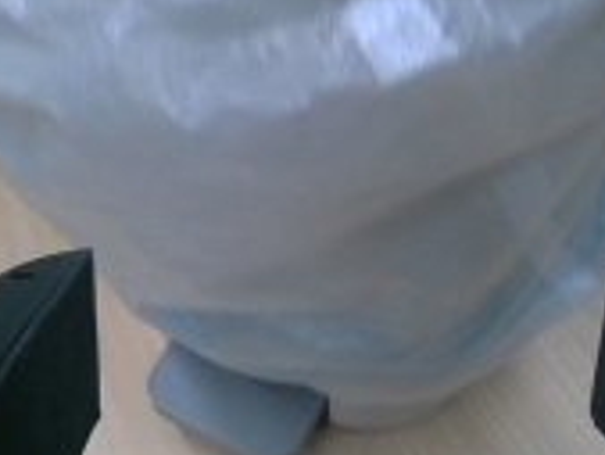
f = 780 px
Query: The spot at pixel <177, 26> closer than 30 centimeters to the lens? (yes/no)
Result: Yes
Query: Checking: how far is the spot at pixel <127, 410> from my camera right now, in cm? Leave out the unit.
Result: 32.9
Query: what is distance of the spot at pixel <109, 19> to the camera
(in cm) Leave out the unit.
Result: 13.4
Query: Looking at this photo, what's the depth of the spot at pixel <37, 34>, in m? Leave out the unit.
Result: 0.145
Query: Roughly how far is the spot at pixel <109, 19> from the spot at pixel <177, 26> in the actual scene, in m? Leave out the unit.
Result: 0.014
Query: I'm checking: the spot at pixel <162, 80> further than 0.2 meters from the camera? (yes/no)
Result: No
